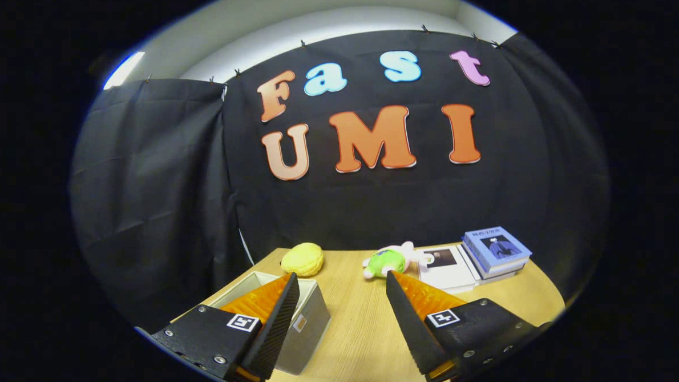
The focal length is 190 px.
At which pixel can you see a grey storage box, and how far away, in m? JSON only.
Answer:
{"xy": [307, 327], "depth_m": 0.261}

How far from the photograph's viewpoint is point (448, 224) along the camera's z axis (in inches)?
29.24

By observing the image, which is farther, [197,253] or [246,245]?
[246,245]

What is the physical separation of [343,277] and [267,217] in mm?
663

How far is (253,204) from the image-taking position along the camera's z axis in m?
1.07

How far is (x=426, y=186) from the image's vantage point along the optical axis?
760 millimetres

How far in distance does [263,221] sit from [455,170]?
3.558ft

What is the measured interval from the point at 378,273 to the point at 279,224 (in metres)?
0.70

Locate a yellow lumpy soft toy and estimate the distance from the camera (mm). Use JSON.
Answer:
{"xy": [303, 258], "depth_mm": 612}

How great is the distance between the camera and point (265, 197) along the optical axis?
3.425ft

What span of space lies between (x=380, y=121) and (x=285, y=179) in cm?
58.9

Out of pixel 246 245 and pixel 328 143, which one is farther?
pixel 246 245

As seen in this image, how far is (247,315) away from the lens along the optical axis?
73 millimetres

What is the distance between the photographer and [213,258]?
2.759 feet

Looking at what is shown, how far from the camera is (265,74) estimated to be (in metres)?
0.97

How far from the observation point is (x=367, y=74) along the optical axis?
30.34 inches

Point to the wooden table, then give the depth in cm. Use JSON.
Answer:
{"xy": [358, 327], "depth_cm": 33.7}

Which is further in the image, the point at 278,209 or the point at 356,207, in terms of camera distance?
the point at 278,209

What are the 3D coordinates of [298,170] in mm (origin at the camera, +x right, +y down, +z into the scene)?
(-211, -122, 947)

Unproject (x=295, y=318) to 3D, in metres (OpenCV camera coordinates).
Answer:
(-0.075, 0.244, 0.236)

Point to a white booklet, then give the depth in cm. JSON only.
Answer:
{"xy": [447, 269], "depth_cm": 46.1}
